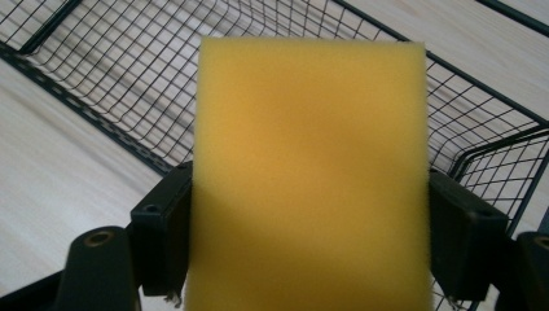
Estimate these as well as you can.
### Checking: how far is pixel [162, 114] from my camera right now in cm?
It's 23.9 cm away.

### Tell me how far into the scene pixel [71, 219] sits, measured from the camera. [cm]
The camera is 22.3 cm from pixel [71, 219].

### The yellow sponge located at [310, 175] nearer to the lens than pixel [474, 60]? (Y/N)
Y.

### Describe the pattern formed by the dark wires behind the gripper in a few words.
A crisscross grid mesh

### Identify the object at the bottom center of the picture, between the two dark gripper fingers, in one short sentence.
It is a yellow sponge.

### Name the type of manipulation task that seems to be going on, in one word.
Pick-and-place

